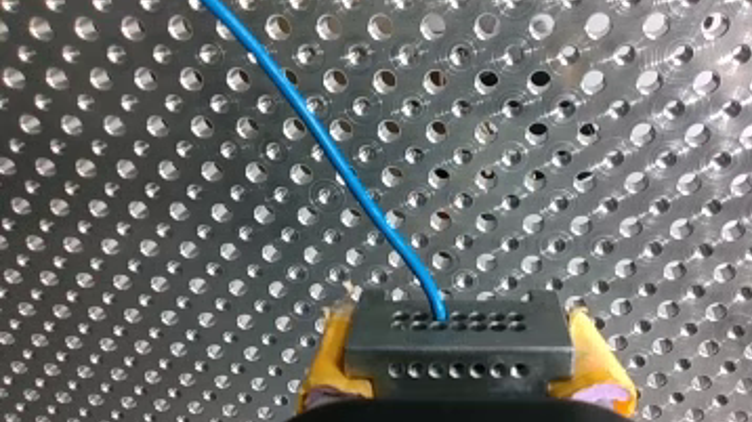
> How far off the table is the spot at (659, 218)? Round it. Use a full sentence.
The spot at (659, 218) is 0 cm above the table.
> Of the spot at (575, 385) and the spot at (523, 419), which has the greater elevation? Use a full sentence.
The one that's higher is the spot at (523, 419).
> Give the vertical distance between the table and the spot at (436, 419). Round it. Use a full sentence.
Relative to the table, the height of the spot at (436, 419) is 18 cm.
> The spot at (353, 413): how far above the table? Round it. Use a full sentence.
Relative to the table, the height of the spot at (353, 413) is 18 cm.
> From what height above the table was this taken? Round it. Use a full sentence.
The lens's height over the table is 24 cm.
